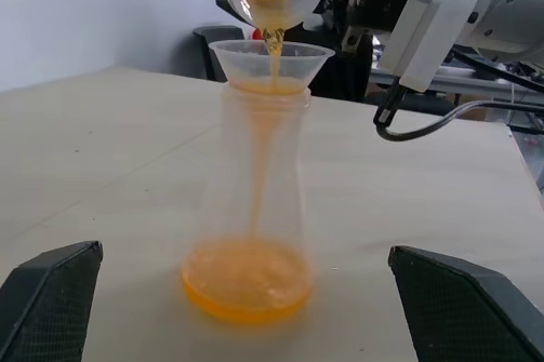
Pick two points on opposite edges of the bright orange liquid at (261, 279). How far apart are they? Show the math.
Actual span ≈ 8.1 cm
Edge pixels: (182, 279), (309, 279)
Apparent span = 309 - 182 = 127 px
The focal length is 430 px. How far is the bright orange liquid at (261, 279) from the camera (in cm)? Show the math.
Distance from the camera = focal length × actual span / apparent span = 430 × 8.1 / 127 = 27.4 cm
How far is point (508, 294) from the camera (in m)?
0.071
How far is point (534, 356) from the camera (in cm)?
6.0
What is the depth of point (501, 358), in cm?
6.5
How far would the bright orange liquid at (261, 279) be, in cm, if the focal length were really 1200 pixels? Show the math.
Distance from the camera = focal length × actual span / apparent span = 1200 × 8.1 / 127 = 76.5 cm
